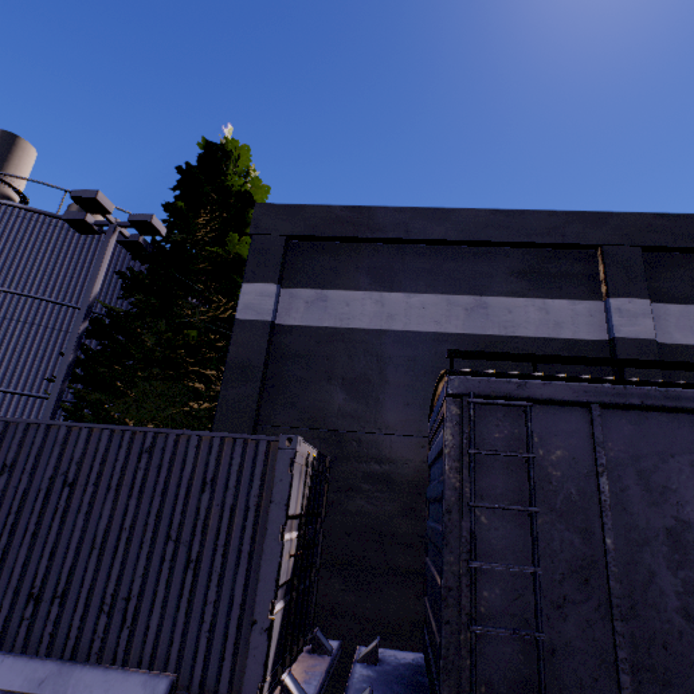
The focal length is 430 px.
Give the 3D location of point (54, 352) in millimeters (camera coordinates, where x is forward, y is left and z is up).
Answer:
(14375, 9408, -157)

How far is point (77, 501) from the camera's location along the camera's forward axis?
518 cm

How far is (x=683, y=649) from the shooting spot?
3.67 metres

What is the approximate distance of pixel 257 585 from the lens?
15.2 ft

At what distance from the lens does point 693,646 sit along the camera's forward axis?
3667 millimetres

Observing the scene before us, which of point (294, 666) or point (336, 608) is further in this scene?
point (336, 608)

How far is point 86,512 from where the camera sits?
16.7 feet

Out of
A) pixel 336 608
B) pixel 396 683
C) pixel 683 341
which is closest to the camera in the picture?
pixel 396 683

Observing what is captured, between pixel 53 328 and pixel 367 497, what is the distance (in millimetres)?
11950

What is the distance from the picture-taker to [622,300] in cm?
986

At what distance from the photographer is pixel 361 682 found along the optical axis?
5147 millimetres

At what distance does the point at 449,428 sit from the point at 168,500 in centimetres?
328

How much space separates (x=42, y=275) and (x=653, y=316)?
1810cm

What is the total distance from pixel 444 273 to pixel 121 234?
8.73 metres

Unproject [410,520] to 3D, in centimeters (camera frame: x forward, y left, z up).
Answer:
(898, -134, -361)

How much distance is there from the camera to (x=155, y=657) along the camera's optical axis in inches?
178

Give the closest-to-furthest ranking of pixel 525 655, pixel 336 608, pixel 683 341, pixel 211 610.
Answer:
pixel 525 655
pixel 211 610
pixel 336 608
pixel 683 341

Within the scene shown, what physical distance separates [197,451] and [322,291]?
6.54m

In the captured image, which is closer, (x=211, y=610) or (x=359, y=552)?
(x=211, y=610)

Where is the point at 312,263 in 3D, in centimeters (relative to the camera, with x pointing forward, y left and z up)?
(1138, 90, 221)

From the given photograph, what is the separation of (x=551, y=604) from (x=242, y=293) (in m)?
9.25

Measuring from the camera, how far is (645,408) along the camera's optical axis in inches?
172

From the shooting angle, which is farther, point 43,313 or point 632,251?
point 43,313
